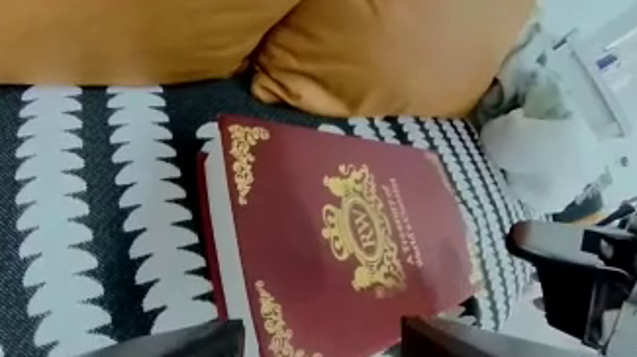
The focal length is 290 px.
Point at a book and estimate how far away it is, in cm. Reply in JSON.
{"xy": [336, 236], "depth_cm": 19.8}
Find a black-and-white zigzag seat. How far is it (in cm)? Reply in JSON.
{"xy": [71, 230], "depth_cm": 14.9}
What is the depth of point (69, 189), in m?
0.156
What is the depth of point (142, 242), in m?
0.172
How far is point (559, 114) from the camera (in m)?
0.480
